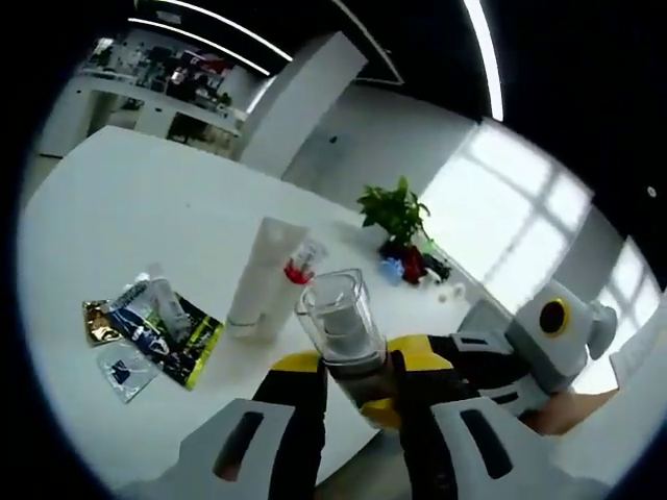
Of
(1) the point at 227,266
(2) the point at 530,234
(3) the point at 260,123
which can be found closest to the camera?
(1) the point at 227,266

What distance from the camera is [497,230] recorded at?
1.920 meters

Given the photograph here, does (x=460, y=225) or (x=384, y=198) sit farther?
(x=460, y=225)

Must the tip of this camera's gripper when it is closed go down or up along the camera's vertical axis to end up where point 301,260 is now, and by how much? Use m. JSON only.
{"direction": "up", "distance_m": 0.045}

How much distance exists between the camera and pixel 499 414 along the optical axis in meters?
0.045

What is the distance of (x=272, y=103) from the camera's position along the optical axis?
200.8 centimetres

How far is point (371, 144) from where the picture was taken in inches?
106.50

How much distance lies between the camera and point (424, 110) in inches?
92.78

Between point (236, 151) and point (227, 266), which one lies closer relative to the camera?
point (227, 266)

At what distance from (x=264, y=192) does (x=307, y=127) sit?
224.6cm

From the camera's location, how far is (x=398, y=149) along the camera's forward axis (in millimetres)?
2518

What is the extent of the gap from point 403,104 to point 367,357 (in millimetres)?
3325

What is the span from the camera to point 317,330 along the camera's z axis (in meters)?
0.083

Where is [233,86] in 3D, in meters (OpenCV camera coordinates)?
(-3.006, -4.221, 3.624)

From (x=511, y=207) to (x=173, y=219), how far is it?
254.5 centimetres

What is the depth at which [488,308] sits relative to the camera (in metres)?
1.257

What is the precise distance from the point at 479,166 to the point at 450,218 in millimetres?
715

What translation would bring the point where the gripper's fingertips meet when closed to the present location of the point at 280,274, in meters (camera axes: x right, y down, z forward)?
(-0.086, -0.029, 0.129)

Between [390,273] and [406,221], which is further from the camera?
[406,221]

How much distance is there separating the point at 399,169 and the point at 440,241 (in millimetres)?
1003

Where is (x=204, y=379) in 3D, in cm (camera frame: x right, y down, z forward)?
(-17.6, 14.4, 18.4)

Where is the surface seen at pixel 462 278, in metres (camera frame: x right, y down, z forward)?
(1.084, 0.221, 2.039)

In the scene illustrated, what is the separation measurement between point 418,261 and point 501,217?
1.493 meters

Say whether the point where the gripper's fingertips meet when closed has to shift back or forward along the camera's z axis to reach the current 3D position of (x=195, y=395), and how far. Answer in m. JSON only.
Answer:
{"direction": "forward", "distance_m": 0.035}

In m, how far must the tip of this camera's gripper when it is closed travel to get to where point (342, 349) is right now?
0.041

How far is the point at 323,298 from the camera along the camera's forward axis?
8.2cm

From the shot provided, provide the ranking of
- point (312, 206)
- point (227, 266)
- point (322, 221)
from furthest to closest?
point (312, 206), point (322, 221), point (227, 266)
